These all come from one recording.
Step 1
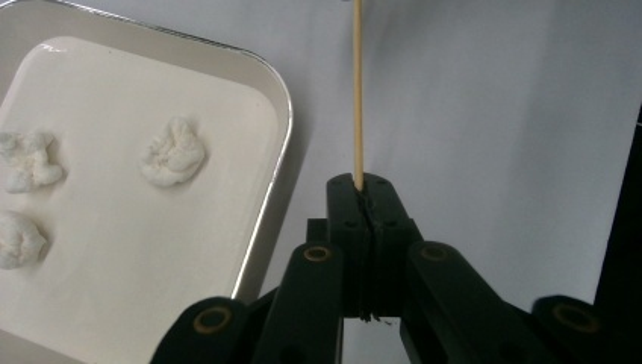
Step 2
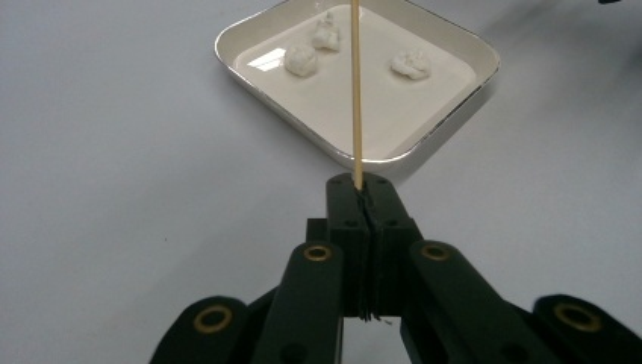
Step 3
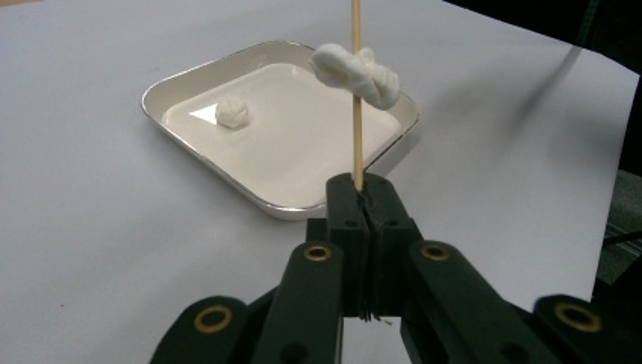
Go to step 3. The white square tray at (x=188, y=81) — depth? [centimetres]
23.7
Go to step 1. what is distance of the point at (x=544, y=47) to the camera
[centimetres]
14.1
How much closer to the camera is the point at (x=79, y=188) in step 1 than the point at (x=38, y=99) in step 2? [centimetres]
5.4
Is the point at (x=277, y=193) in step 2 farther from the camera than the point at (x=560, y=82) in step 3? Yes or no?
No
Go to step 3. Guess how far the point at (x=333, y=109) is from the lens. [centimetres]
25.4
